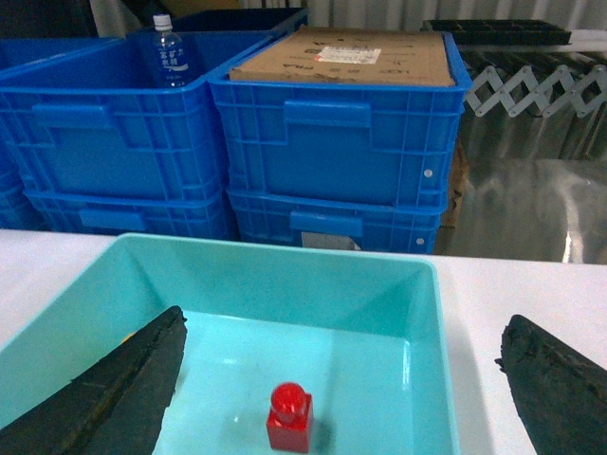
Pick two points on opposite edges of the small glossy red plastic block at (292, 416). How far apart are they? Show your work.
Real size ~ 3.3 cm
Endpoints: (269, 414), (312, 419)
Size in the image = sqrt((312 - 269)**2 + (419 - 414)**2) = 43 px
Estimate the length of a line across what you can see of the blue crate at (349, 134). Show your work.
Real size ~ 29.9 cm
Endpoints: (228, 151), (458, 119)
Size in the image = sqrt((458 - 228)**2 + (151 - 119)**2) = 232 px
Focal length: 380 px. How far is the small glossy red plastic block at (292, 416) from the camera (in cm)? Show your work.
Distance from the camera = focal length * real size / size in the image = 380 * 3.3 / 43 = 29.2 cm
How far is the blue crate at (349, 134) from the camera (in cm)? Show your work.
Distance from the camera = focal length * real size / size in the image = 380 * 29.9 / 232 = 49.0 cm
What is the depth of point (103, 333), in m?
0.367
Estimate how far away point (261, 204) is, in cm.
55.7
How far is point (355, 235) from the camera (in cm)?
53.7
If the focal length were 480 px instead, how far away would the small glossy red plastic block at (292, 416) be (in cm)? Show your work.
Distance from the camera = focal length * real size / size in the image = 480 * 3.3 / 43 = 36.8 cm
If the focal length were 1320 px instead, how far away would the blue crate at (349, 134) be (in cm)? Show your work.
Distance from the camera = focal length * real size / size in the image = 1320 * 29.9 / 232 = 170.1 cm
